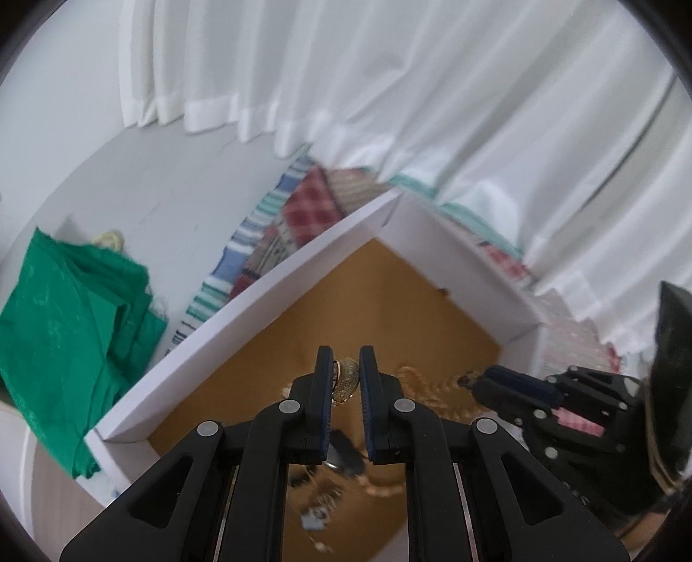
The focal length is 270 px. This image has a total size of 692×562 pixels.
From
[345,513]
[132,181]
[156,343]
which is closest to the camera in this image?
[345,513]

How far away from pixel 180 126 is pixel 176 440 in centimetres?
66.7

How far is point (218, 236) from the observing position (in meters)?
0.363

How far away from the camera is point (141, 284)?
28.5 centimetres

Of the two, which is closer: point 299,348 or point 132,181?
point 299,348

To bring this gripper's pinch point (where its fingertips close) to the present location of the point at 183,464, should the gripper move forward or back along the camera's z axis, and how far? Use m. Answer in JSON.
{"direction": "back", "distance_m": 0.085}

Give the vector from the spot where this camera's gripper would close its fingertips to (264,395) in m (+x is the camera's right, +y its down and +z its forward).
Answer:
(-0.087, 0.084, 0.135)

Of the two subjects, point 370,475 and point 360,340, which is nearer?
point 370,475

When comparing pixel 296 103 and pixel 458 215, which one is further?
pixel 458 215

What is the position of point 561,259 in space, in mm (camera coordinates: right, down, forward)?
(442, -54, 408)

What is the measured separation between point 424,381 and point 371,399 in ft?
0.919

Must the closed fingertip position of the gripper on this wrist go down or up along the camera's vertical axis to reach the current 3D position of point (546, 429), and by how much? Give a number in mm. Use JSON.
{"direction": "down", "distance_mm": 41}

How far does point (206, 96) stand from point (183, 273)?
0.414 metres

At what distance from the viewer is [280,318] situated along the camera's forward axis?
0.314 m

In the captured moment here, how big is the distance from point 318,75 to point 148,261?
412 millimetres

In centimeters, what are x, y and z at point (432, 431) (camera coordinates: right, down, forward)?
(2.2, 3.6, 5.7)

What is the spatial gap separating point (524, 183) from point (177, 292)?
0.646 meters

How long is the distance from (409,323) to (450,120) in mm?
351

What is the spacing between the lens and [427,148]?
445mm

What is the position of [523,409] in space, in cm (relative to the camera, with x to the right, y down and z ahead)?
(10.2, 7.0, 11.4)

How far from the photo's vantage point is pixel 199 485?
39 millimetres

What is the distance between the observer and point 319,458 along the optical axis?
2.33 inches

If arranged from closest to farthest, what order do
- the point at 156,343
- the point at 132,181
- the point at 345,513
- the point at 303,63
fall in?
the point at 345,513, the point at 156,343, the point at 303,63, the point at 132,181

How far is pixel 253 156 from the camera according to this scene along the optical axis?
47.6 cm

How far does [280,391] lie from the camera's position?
272 millimetres

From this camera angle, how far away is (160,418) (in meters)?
0.203

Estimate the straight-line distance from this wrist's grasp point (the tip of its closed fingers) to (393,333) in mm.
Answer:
226
